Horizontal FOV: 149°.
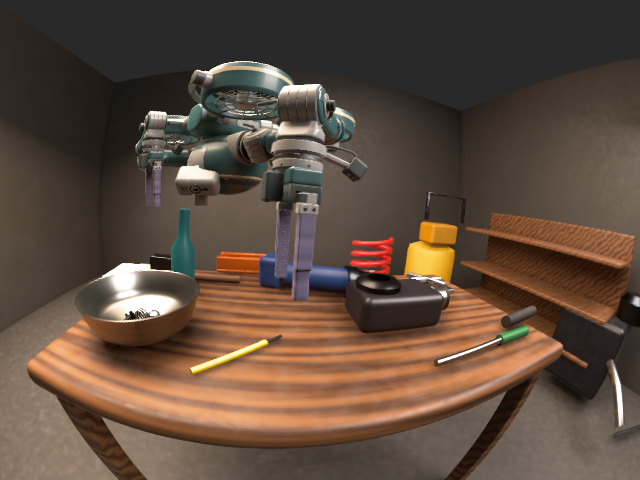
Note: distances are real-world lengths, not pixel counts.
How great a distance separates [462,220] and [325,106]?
6.944 feet

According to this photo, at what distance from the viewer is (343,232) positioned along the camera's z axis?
111.63 inches

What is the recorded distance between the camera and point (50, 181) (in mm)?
1304

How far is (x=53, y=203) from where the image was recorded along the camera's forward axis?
1392 millimetres

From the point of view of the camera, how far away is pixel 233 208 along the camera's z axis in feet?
8.455

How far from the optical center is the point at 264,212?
2644mm

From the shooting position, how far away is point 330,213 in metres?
2.772

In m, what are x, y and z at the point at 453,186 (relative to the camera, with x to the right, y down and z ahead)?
(1.856, -0.744, 2.995)

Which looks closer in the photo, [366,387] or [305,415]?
[305,415]

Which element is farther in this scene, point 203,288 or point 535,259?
point 535,259

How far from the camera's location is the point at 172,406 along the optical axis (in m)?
0.238

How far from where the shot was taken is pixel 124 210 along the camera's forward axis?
2.323 metres

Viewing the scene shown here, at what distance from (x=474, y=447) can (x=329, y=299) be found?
2.428ft

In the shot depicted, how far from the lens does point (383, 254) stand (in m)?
2.073

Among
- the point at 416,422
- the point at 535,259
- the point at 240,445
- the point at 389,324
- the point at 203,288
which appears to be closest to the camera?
the point at 240,445

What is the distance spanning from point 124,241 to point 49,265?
3.574 feet

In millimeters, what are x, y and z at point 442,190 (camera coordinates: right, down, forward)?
(1656, -669, 2974)

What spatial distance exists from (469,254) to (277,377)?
321.6 cm

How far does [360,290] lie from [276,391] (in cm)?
29.6

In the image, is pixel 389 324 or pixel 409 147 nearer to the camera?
pixel 389 324

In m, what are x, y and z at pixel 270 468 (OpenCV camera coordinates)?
(-0.200, 0.923, 0.665)

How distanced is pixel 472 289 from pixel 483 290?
0.420 ft

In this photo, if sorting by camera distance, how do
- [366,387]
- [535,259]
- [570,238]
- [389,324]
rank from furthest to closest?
[535,259]
[570,238]
[389,324]
[366,387]
